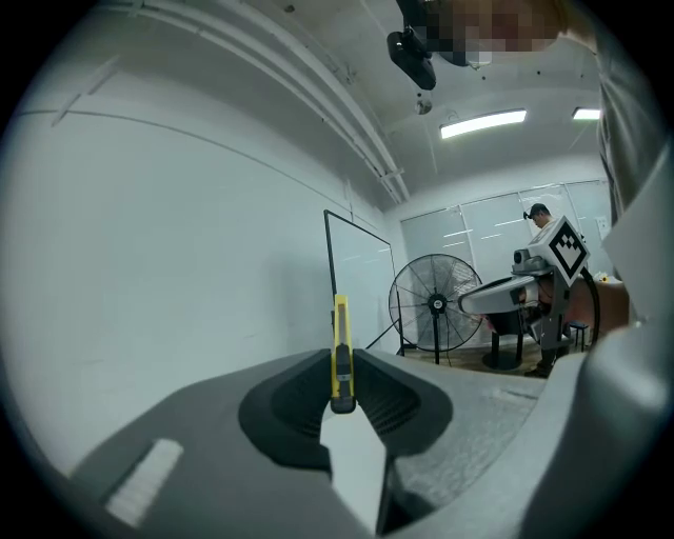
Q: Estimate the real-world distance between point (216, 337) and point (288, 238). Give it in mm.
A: 704
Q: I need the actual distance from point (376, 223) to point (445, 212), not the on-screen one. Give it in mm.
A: 1198
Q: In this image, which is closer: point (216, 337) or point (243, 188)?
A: point (216, 337)
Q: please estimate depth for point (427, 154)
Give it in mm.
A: 2340
